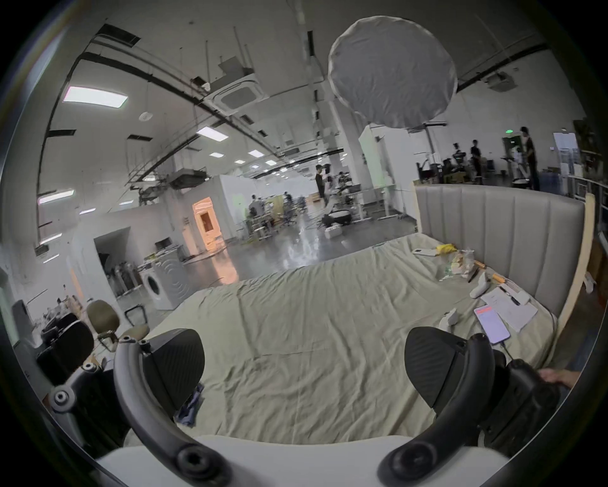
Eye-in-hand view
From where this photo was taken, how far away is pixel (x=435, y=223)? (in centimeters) Depth: 91.5 cm.
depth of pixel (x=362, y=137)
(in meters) 4.005 m.
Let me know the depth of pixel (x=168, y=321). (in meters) Approximately 0.974 m.
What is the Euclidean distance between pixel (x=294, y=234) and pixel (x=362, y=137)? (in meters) I get 3.336 m.
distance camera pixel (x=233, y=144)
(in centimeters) 673.5 cm.
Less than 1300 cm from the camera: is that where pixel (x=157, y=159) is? yes
